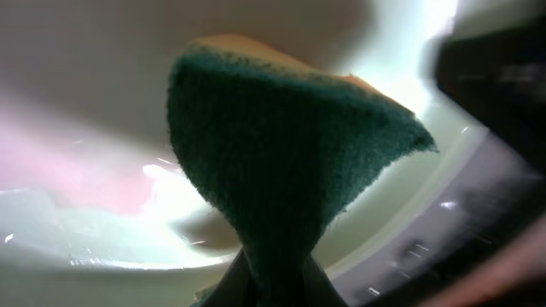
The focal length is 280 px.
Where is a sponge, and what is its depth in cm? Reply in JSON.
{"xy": [288, 133], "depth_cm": 6.1}
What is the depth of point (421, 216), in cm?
16.4
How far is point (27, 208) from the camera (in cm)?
8.8
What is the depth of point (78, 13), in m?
0.063
